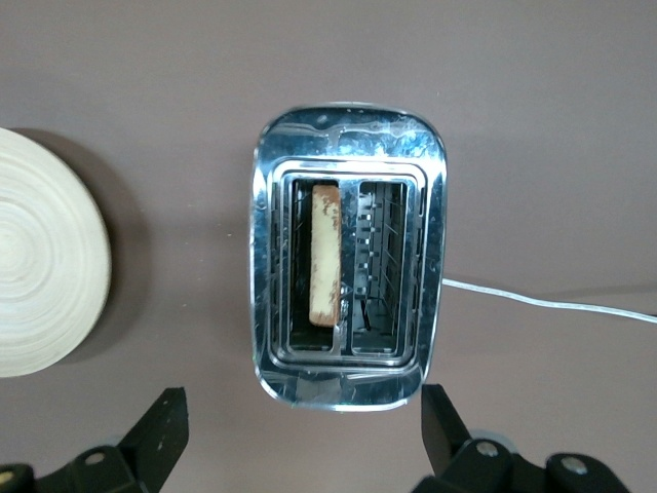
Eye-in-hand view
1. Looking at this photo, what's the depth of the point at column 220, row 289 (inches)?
about 20 in
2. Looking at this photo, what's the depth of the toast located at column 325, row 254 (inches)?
about 11 in
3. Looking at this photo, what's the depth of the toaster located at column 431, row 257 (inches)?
about 12 in
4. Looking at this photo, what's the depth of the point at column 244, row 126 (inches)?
about 18 in
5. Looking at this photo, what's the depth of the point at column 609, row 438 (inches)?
about 21 in
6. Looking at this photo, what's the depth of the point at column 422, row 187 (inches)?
about 12 in
